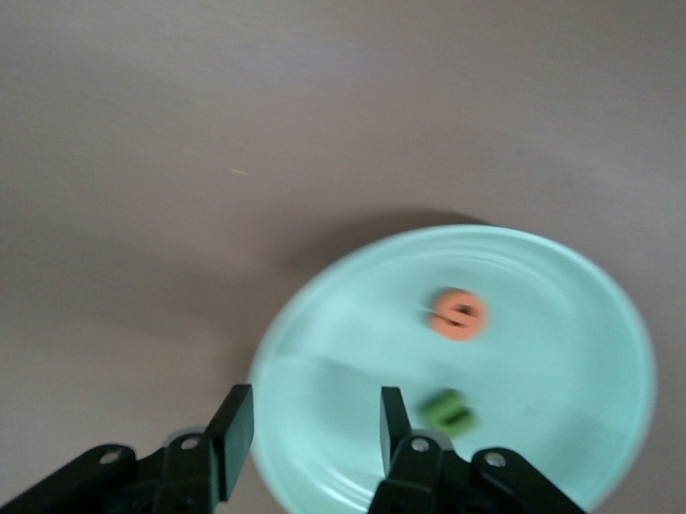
Input: I want to know the distance between the gripper fingertips and the green plate located at (557,321). Give it in cm.
Output: 13.2
